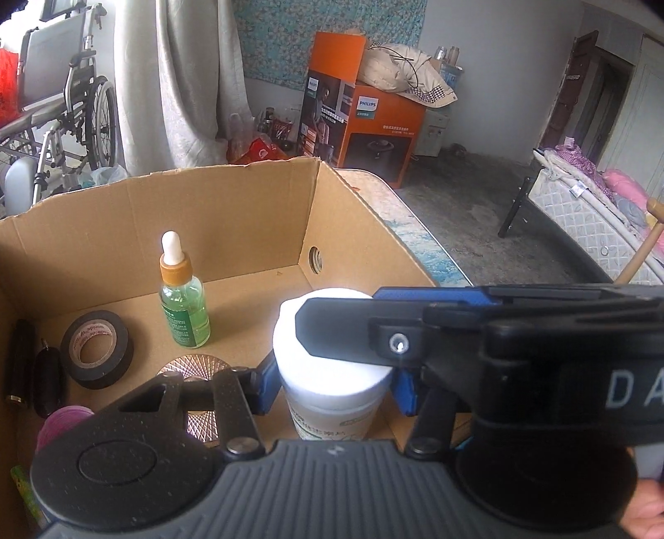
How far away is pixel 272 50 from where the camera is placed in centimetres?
142.6

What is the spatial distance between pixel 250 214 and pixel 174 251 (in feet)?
0.30

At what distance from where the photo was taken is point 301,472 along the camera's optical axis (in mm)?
53

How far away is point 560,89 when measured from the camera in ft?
7.35

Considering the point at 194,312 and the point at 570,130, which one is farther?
the point at 570,130

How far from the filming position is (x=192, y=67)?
0.84 m

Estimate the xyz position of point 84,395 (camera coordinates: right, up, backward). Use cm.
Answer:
(-19.2, -8.6, -17.0)

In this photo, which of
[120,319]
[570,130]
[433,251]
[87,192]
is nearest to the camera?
[87,192]

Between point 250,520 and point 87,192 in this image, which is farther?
point 87,192

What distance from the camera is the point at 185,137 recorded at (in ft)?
3.29

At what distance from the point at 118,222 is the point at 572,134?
4268 mm

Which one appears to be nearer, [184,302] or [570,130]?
[184,302]

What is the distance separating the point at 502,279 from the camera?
4.179 ft

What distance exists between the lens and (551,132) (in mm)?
2577

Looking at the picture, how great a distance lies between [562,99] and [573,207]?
248.2 cm

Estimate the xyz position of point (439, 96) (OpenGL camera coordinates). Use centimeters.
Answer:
(48.8, 87.5, -121.3)

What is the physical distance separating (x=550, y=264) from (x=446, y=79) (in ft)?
4.71

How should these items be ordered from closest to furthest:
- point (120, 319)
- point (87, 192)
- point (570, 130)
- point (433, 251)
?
point (87, 192) → point (120, 319) → point (433, 251) → point (570, 130)

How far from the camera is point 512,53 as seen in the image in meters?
1.87

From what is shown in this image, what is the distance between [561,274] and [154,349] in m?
1.86

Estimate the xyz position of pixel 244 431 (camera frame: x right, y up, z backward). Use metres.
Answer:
(-0.022, -0.036, -0.068)

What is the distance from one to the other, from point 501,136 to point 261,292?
3203mm

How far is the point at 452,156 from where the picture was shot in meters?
2.38
